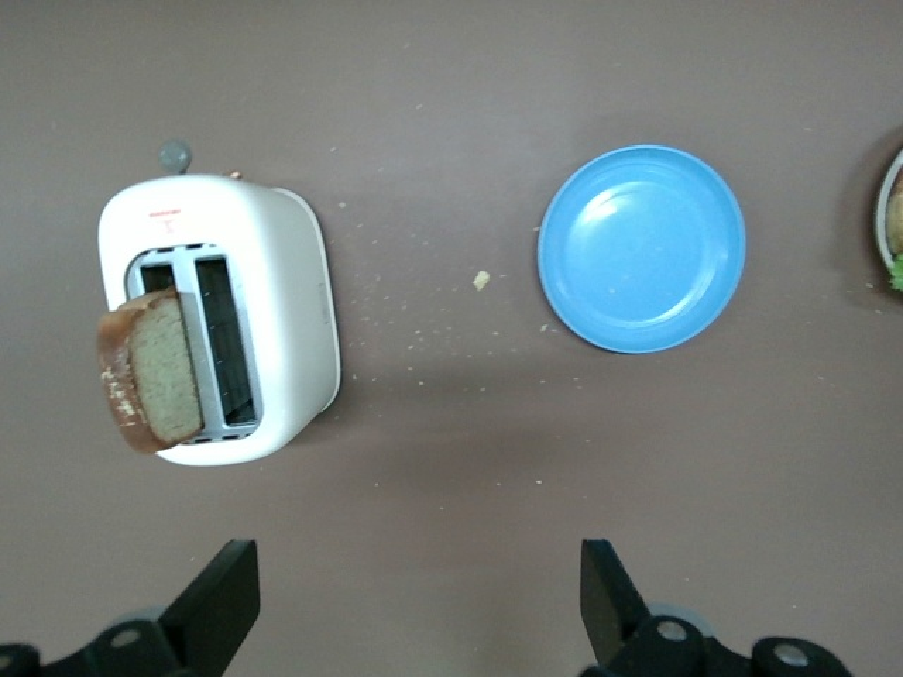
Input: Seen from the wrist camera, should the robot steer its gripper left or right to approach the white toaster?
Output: Left
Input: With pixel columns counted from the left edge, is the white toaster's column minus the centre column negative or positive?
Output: Negative
